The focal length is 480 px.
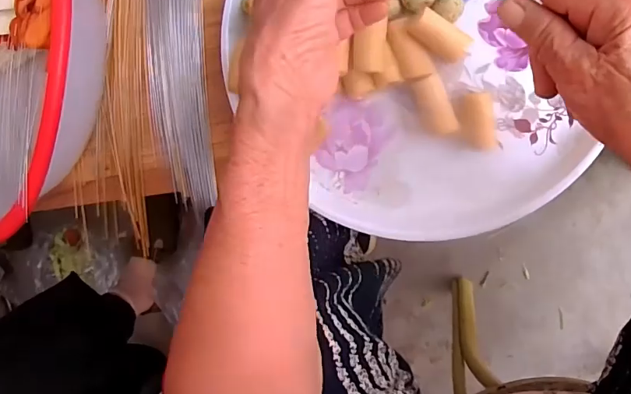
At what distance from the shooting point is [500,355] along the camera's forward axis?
0.693 meters

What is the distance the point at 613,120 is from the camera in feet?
0.547

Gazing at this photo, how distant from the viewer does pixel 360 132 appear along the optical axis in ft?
1.332

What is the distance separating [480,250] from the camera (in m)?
0.679

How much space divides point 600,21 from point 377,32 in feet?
0.716

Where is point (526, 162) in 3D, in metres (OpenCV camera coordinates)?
(0.172, -0.028, 0.365)

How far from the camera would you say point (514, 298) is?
0.674 metres

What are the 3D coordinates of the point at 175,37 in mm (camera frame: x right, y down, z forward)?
(-152, -157, 462)

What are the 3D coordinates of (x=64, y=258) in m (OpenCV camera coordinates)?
(-0.584, 0.137, 0.979)

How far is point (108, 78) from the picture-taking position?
1.630 ft

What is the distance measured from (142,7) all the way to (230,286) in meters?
0.365

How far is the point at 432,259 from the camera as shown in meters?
0.712

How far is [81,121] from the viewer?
51.3cm

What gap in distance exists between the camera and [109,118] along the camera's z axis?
50.7cm
